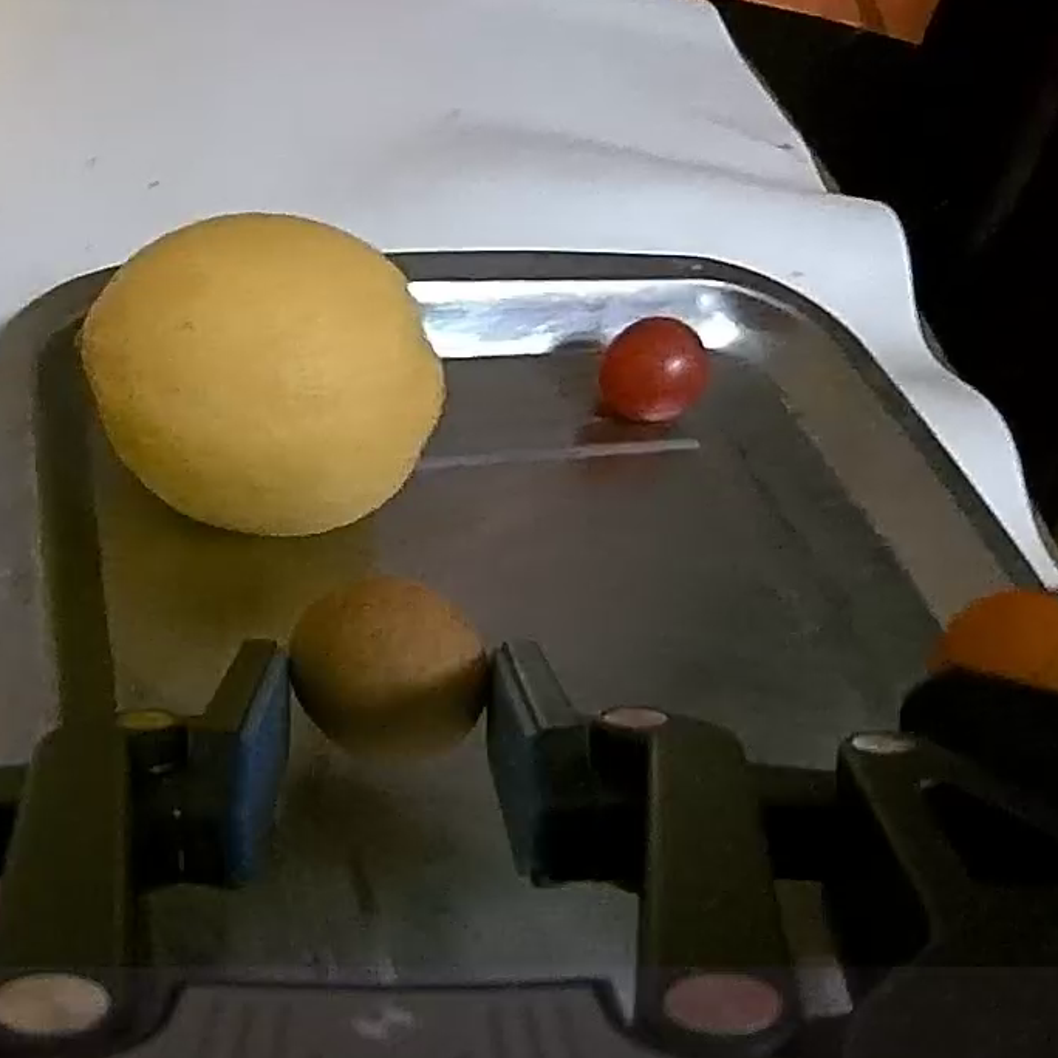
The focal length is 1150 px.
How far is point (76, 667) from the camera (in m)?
0.18
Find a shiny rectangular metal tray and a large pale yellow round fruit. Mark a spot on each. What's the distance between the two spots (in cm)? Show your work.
Shiny rectangular metal tray: at (758, 566), depth ≈ 23.0 cm
Large pale yellow round fruit: at (260, 364), depth ≈ 18.5 cm
Difference across the image ≈ 10.6 cm
Depth difference = 23.0 - 18.5 = 4.5 cm
Total distance = √(difference across the image² + depth difference²) = √(10.6² + 4.5²) = 11.5 cm
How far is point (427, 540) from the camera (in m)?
0.22
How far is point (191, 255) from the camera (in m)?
0.19
